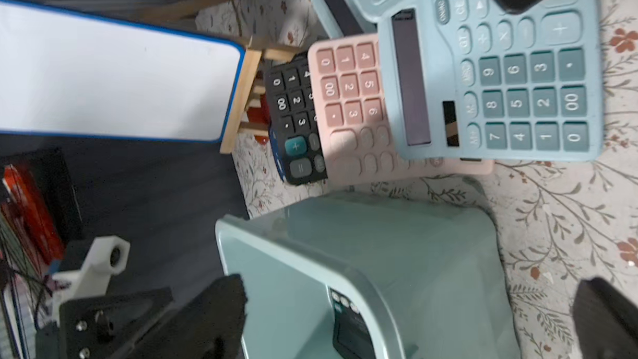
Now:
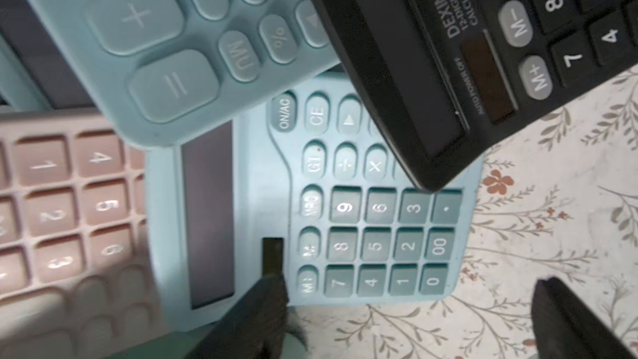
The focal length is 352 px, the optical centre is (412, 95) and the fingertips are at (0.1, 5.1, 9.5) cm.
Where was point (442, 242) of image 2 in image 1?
[573, 98]
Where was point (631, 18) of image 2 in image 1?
out of view
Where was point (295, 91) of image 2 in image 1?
out of view
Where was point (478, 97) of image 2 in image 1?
out of view
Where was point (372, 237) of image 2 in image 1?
[513, 96]
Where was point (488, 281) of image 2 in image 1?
out of view
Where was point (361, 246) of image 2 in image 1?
[507, 105]
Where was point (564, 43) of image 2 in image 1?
out of view
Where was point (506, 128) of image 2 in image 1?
out of view
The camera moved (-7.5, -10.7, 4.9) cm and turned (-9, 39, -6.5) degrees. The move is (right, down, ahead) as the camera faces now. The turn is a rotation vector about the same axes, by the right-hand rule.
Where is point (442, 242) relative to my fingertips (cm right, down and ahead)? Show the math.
In image 1: (573, 98)
Lens distortion: small
With the camera's turn undone = (573, 98) rotated by (9, -39, 6.5) degrees = (324, 45)
Parallax in y = 45 - 242 = -197 px
Pixels from centre = 45 - 95 = -50 px
Depth = (focal length * move down - pixels from centre * move ahead) / parallax = (352 * (-10.7) - (-50) * 4.9) / (-197) = (-3766.4 - (-245)) / (-197) = -3521.4 / (-197) = 17.9 cm
Right of the camera ≈ 1.5 cm
Down from the camera ≈ 7.0 cm
From the fingertips = (right, down, depth) - fingertips = (1.5, 7.0, 17.9) - (0.1, 5.1, 9.5) = (1.4, 1.9, 8.4) cm
Between the fingers? no
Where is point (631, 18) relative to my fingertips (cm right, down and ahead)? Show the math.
In image 1: out of view, so can't triangulate
Estimated depth ≈ 14.3 cm
Right of the camera ≈ 8.9 cm
Down from the camera ≈ -2.9 cm
From the fingertips = (right, down, depth) - fingertips = (8.9, -2.9, 14.3) - (0.1, 5.1, 9.5) = (8.8, -8.0, 4.8) cm
Between the fingers? no
